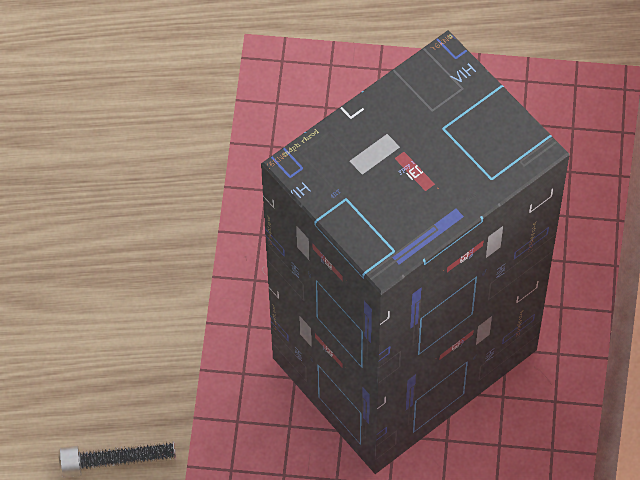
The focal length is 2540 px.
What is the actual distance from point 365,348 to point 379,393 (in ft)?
0.101

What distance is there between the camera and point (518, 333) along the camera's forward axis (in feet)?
3.370

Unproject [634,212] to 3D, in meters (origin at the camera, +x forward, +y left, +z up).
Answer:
(1.003, -0.124, 0.011)

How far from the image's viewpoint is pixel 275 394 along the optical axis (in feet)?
3.462

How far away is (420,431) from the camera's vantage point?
103.6 cm

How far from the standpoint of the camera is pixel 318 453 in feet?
3.423

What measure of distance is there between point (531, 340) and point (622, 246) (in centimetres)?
6.2

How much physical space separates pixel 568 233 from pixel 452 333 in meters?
0.136

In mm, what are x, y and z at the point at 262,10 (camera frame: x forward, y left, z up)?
(1139, 26, 103)

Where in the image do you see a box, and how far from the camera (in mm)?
[411,248], 892 mm

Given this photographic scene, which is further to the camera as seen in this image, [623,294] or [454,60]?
[623,294]

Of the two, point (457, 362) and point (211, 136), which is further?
point (211, 136)

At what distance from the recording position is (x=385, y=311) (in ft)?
2.955

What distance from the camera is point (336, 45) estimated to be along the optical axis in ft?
3.708

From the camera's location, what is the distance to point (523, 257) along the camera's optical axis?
0.960 metres

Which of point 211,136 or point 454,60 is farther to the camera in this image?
point 211,136

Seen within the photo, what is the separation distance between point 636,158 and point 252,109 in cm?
17.3

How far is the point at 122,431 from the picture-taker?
41.29 inches
